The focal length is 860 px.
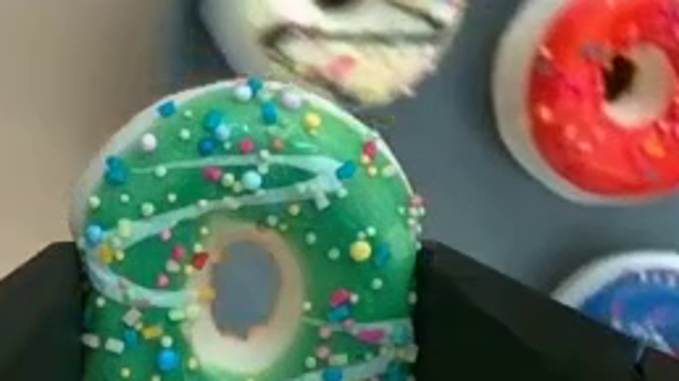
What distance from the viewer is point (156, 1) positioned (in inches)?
6.60

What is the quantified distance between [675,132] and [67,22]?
4.84 inches

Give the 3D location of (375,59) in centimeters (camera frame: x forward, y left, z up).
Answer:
(16.2, -0.6, 2.5)

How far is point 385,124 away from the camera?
0.593 feet

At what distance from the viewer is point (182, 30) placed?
16.0 centimetres

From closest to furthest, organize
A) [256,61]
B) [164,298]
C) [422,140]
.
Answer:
[164,298] < [256,61] < [422,140]

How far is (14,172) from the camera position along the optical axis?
167 millimetres

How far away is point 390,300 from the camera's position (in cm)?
10.2

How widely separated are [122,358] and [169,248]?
14 mm

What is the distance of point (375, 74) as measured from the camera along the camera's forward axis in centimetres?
16.2

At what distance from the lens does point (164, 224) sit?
9.6 cm

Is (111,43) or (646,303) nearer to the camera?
(111,43)

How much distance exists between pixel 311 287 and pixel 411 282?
12 mm

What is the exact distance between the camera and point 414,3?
0.531ft

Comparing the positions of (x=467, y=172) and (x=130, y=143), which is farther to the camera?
(x=467, y=172)

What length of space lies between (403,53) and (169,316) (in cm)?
8.3

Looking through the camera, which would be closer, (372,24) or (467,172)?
(372,24)

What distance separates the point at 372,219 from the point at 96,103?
0.290 feet

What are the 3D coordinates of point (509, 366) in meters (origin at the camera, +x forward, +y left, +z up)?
(0.084, -0.015, -0.016)

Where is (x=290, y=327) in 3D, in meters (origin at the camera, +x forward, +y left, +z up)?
(0.103, 0.006, -0.016)

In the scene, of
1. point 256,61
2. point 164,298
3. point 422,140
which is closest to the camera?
point 164,298

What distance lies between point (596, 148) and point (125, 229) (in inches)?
4.41

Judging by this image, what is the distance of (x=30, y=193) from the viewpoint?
0.554 ft
